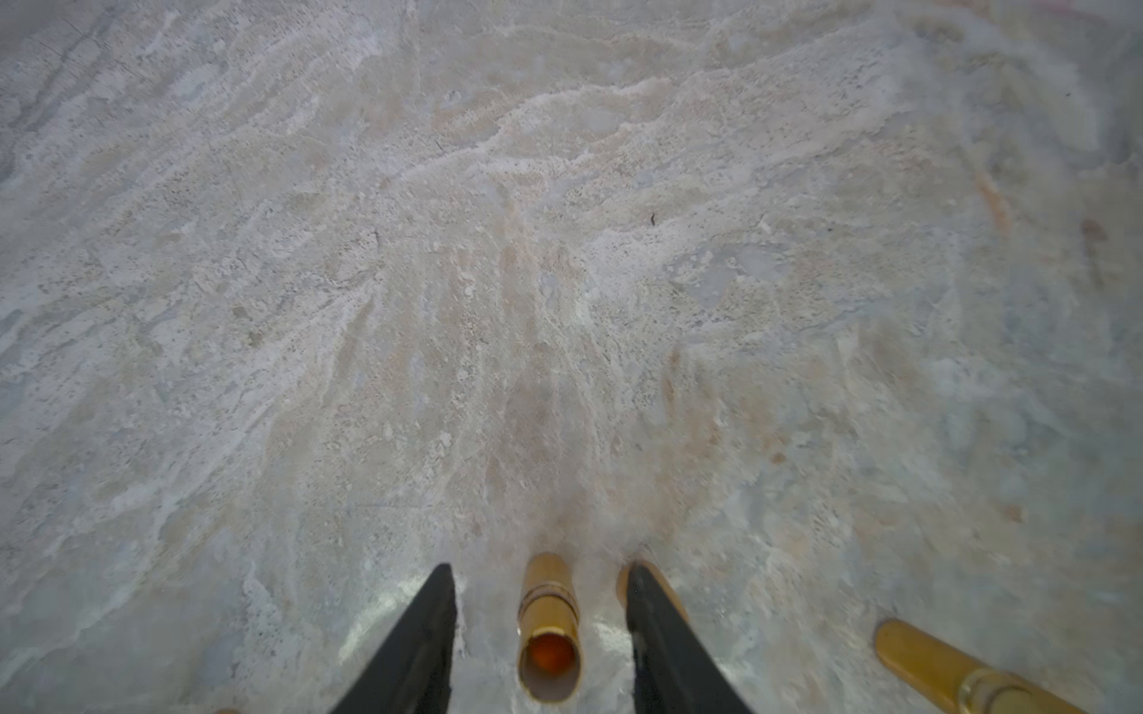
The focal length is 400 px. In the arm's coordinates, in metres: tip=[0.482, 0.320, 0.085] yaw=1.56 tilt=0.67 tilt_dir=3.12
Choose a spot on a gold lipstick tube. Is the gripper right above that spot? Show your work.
Gold lipstick tube: at (549, 630)
Going straight down, the gripper lands at: (547, 530)
Offset right in the picture ≈ 0.000 m
Offset up in the picture ≈ -0.012 m
Picture right, in the arm's axes = (cos(yaw), sin(yaw)) = (cos(1.56), sin(1.56)) = (0.011, 1.000)
Picture up, in the arm's axes = (-sin(yaw), cos(yaw)) = (-1.000, 0.011)
Move = offset right * picture right + offset up * picture up = 0.000 * (0.011, 1.000) + (-0.012) * (-1.000, 0.011) = (0.012, 0.000) m
Goal = tip + move = (0.482, 0.320) + (0.012, 0.000) = (0.494, 0.320) m
Length of the move = sqrt(0.012^2 + 0.000^2) = 0.012 m
Lined up (within 0.02 m)? 0.012 < 0.02, so yes
